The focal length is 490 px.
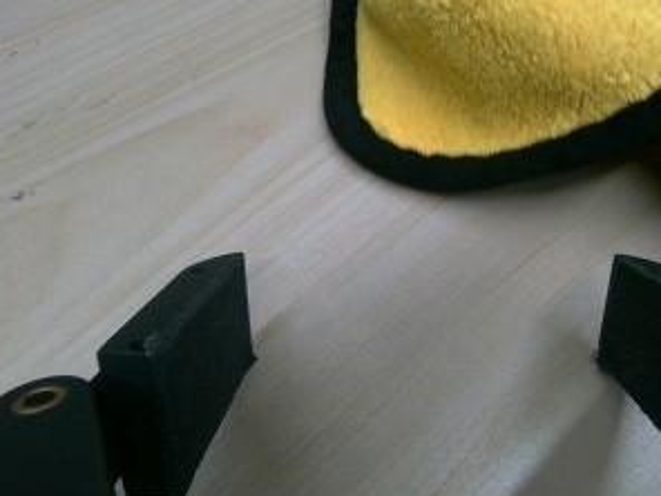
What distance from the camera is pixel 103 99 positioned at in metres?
0.15

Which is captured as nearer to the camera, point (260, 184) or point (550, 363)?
point (550, 363)

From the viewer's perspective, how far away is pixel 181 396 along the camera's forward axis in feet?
0.23

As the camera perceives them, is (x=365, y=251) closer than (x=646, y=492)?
No

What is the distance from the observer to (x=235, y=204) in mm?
129

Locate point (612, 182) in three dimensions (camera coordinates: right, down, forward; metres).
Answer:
(0.075, -0.018, 0.121)

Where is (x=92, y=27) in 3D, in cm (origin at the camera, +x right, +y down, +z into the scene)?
(-7.9, -7.4, 17.1)

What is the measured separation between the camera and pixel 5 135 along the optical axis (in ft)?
0.49

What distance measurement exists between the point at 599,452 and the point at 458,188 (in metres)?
0.07

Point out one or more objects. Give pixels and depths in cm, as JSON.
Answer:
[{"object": "cloth", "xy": [545, 59], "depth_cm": 10.5}]

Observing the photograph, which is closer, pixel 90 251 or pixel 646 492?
pixel 646 492

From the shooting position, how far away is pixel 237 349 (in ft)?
0.29

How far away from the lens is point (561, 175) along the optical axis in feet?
0.41

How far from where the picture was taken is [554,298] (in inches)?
4.21

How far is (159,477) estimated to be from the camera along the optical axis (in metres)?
0.07

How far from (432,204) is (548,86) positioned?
3.9 centimetres

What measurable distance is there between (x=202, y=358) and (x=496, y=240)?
7.5 cm

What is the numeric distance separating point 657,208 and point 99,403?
0.13 m
